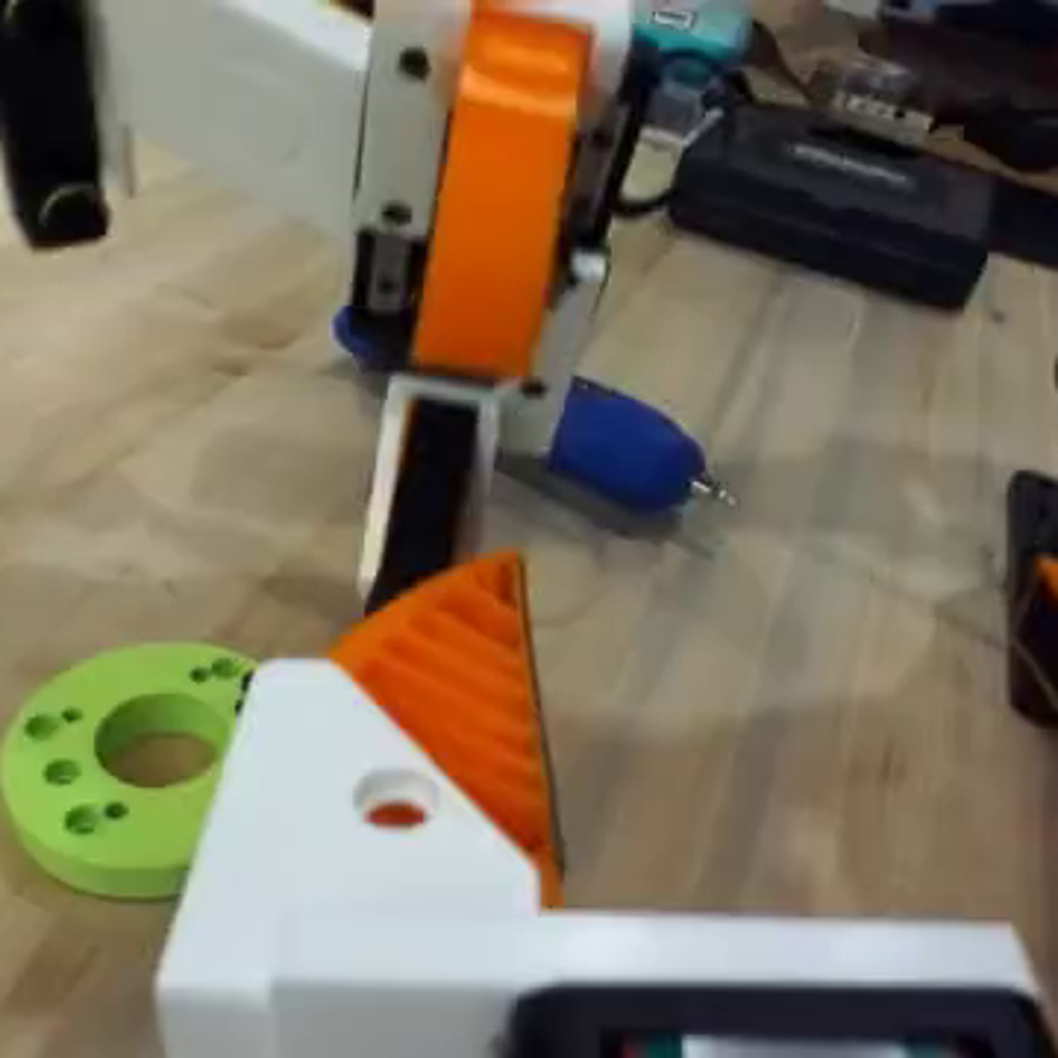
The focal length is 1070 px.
The longest visible dimension of the black case is 20.9 centimeters.
The depth of the lime-green dish is 33.2 centimeters.
Between the blue screwdriver and the black case, the one lying at greater depth is the black case.
